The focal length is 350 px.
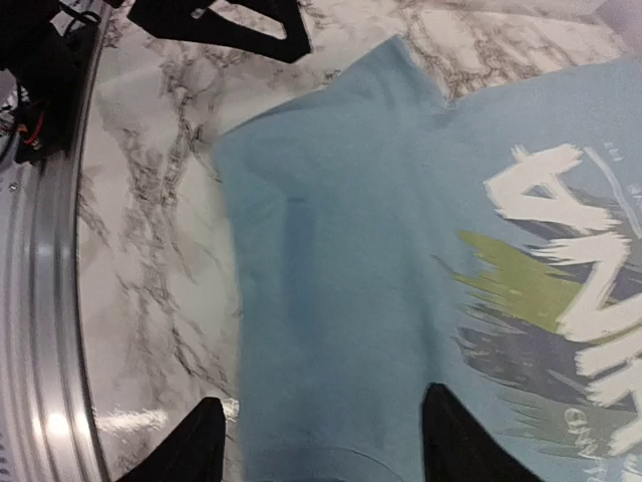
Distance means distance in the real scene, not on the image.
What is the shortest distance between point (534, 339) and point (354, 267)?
0.412 feet

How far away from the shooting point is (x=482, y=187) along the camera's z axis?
0.217 m

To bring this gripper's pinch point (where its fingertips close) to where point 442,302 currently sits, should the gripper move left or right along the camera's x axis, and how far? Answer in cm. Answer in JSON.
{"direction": "right", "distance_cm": 7.6}

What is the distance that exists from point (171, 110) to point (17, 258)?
0.177 m

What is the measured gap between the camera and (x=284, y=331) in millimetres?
189

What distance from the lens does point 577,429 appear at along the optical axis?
0.157m

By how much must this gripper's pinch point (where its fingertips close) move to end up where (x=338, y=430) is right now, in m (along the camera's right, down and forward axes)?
(0.013, 0.053, 0.075)

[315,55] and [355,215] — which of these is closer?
[355,215]

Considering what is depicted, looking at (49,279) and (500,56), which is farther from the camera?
(500,56)

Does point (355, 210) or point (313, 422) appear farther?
point (355, 210)

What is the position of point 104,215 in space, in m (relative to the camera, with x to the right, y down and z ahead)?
(-0.150, -0.016, 0.219)

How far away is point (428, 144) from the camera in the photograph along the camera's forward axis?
0.229 m

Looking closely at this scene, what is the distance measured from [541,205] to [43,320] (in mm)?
370

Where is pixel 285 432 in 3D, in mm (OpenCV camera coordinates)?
(-15, 106, 169)

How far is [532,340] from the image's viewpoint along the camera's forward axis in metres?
0.181

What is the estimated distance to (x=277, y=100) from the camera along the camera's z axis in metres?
0.248

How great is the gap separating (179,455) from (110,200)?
0.206 m

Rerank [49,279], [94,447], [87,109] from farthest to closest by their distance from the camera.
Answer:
[87,109], [49,279], [94,447]

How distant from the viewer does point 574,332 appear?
0.591 ft

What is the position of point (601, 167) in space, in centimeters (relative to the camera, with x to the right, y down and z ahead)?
(25.2, -6.2, 22.4)

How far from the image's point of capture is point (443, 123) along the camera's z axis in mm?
237

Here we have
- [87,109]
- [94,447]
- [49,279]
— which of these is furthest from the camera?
[87,109]

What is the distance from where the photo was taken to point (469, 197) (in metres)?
0.215

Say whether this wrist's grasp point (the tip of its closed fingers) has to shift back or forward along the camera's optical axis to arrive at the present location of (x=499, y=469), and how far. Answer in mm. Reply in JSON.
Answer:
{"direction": "back", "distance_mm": 40}

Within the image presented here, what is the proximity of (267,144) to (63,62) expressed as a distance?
0.235 m

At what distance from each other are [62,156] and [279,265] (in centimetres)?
21.9

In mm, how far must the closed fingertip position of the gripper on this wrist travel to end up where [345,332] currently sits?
96
